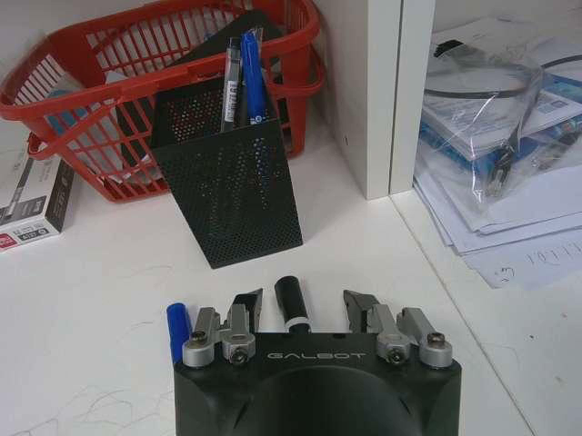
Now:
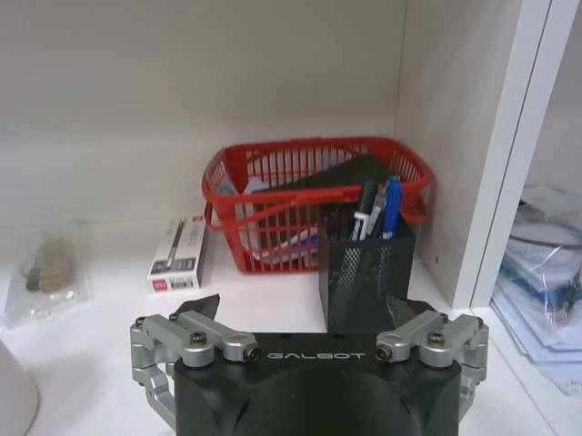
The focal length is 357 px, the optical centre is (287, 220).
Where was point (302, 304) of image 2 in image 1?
[184, 230]
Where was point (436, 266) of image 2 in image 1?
[347, 150]
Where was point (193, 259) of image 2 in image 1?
[43, 198]
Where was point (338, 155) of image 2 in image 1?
[215, 19]
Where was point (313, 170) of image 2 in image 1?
[187, 46]
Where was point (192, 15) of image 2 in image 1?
out of view
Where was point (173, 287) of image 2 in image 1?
[23, 240]
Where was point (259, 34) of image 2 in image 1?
out of view
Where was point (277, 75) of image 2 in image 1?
out of view
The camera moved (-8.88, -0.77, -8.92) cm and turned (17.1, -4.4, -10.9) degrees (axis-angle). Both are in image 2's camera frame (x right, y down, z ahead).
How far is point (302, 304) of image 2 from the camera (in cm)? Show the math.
Match in image 1: (184, 230)
Lens distortion: small
Corrected for the turn = (184, 230) rotated by (-17.1, 4.4, 10.9) degrees = (199, 321)
Parallax in x = 199 - 302 = -103 px
Pixels from centre = 199 - 287 = -88 px
Depth = (focal length × move right - pixels from centre × move ahead) / parallax = (357 × (-8.88) - (-88) × (-8.92)) / (-103) = (-3170.16 - 784.96) / (-103) = -3955.12 / (-103) = 38.4 cm
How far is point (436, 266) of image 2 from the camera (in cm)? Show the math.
Match in image 1: (347, 150)
Lens distortion: small
Corrected for the turn = (347, 150) rotated by (-17.1, 4.4, 10.9) degrees = (377, 272)
Parallax in x = 377 - 436 = -59 px
Pixels from centre = 377 - 287 = 90 px
Depth = (focal length × move right - pixels from centre × move ahead) / parallax = (357 × (-8.88) - 90 × (-8.92)) / (-59) = (-3170.16 - (-802.8)) / (-59) = -2367.36 / (-59) = 40.1 cm
